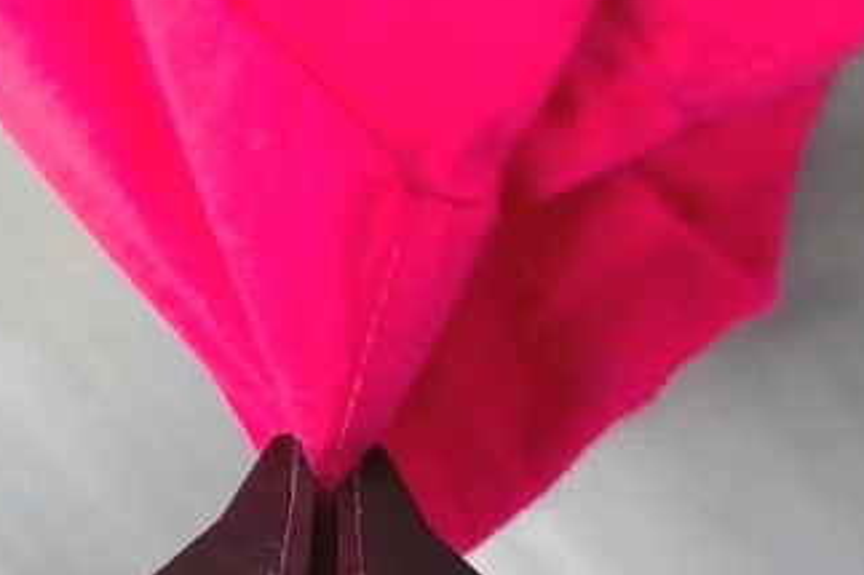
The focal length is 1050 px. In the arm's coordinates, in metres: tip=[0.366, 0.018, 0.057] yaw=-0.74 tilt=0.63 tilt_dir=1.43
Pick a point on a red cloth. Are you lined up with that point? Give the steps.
Red cloth: pixel (418, 28)
Spot straight below the gripper: (432, 357)
Offset right in the image ≈ 0.011 m
Offset up in the image ≈ 0.060 m
Image right, in the arm's axes = (cos(yaw), sin(yaw)) = (cos(-0.74), sin(-0.74)) = (0.738, -0.674)
Image up, in the arm's axes = (-sin(yaw), cos(yaw)) = (0.674, 0.738)
Move = offset right × image right + offset up × image up = 0.011 × (0.738, -0.674) + 0.060 × (0.674, 0.738) = (0.049, 0.037) m
Goal = tip + move = (0.366, 0.018) + (0.049, 0.037) = (0.415, 0.055) m
Length of the move = √(0.049² + 0.037²) = 0.061 m
Lined up (within 0.02 m)? 0.061 ≥ 0.02, so no
